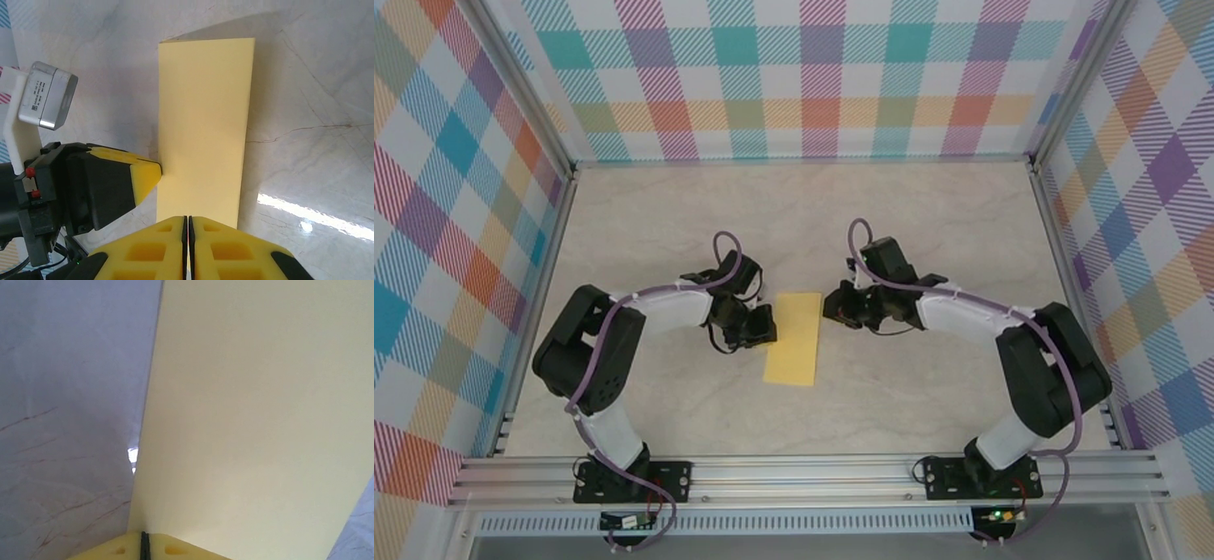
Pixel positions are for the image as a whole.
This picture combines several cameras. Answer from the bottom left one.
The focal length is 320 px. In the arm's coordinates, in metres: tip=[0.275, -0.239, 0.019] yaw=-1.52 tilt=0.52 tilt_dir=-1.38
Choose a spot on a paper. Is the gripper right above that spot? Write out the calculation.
Paper: at (261, 396)
Where the gripper would land: (141, 545)
Gap right in the picture ~ 0.039 m
Gap up in the picture ~ 0.041 m
Picture right, in the arm's axes = (cos(yaw), sin(yaw)) = (cos(-1.52), sin(-1.52)) = (0.051, -0.999)
Picture up, in the arm's axes = (-sin(yaw), cos(yaw)) = (0.999, 0.051)
Move = gap right * picture right + gap up * picture up = 0.039 * (0.051, -0.999) + 0.041 * (0.999, 0.051) = (0.043, -0.037) m
New position = tip + move = (0.275, -0.239) + (0.043, -0.037) = (0.318, -0.276) m
Length of the move = sqrt(0.043**2 + (-0.037)**2) = 0.057 m
Lined up (within 0.02 m)? 0.057 >= 0.02, so no
